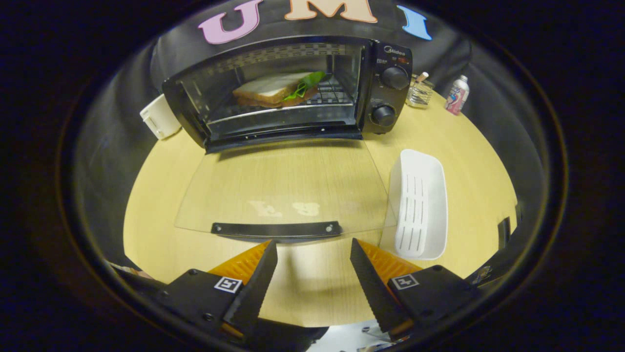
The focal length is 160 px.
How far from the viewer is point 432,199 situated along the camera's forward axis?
0.176m

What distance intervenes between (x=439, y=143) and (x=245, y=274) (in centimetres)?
40.6

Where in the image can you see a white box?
[158, 117]

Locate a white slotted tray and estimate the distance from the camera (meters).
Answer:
(419, 205), 0.187 meters

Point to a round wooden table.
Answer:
(161, 195)

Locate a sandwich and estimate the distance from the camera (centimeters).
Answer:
(274, 90), 18.9 centimeters

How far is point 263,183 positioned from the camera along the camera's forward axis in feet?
0.753

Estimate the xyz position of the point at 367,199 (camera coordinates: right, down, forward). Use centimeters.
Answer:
(7.0, 2.7, 20.9)

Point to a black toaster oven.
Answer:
(386, 82)

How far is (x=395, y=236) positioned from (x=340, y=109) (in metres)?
0.228

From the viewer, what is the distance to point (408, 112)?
0.327m

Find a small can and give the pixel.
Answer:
(457,95)

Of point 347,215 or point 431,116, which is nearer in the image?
point 347,215

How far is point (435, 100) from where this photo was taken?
0.394 meters

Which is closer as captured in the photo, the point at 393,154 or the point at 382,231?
the point at 382,231

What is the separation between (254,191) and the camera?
0.732 ft

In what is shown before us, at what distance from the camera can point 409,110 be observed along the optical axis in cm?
33.4

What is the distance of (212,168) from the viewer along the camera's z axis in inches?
9.89

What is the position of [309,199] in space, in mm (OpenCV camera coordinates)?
(-9, 26, 213)

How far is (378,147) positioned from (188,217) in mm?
359

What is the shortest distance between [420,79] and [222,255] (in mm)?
568

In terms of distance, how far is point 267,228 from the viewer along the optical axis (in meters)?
0.182
